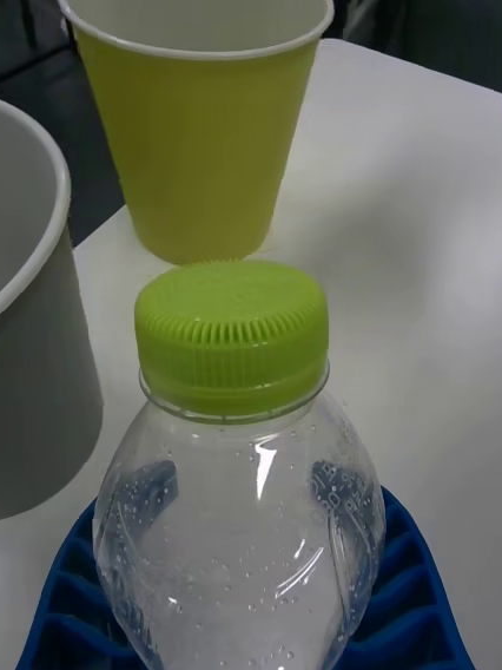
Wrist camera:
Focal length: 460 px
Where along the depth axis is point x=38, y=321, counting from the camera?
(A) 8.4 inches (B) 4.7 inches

(A)

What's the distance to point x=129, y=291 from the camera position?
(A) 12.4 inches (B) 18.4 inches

(B)

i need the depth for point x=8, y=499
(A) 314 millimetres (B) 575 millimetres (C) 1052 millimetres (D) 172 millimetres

(A)

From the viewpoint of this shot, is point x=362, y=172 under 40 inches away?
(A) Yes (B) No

(A)

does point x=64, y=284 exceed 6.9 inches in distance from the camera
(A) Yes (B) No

(A)

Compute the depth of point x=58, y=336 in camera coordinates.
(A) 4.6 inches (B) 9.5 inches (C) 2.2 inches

(B)

